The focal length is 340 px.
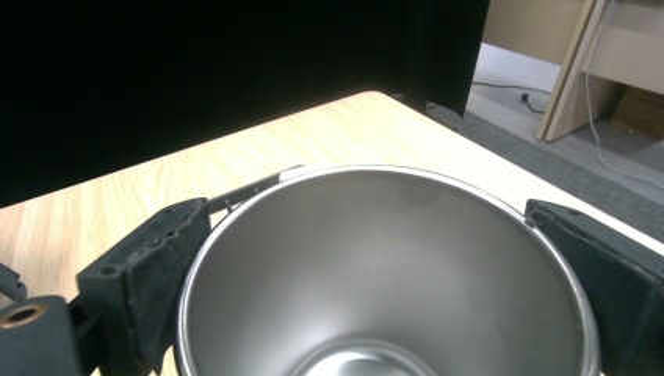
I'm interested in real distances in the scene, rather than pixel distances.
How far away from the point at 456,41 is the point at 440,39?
0.06 metres

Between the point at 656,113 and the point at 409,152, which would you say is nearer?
the point at 409,152

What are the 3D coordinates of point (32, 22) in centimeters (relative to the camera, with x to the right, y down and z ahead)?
(-52.8, -29.1, 59.8)

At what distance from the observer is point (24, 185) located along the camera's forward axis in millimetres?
718

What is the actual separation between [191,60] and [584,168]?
1524 millimetres

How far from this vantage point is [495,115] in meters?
1.79

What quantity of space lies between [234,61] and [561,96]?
1.34 meters

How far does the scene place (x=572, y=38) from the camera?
1.29 m

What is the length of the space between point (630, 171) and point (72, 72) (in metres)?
1.86

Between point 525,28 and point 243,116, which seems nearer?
point 243,116

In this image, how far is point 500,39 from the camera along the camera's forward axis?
5.156ft

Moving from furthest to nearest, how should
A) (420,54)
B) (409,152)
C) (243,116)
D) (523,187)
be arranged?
1. (420,54)
2. (243,116)
3. (409,152)
4. (523,187)

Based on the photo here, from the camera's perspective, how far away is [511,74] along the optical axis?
2.16 metres

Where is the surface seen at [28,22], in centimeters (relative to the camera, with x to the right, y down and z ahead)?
(-53.2, -29.0, 59.6)

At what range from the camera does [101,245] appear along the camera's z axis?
0.32 m

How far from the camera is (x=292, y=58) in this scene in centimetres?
95.7

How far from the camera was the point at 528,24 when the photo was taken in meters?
1.44

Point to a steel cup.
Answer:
(382, 274)
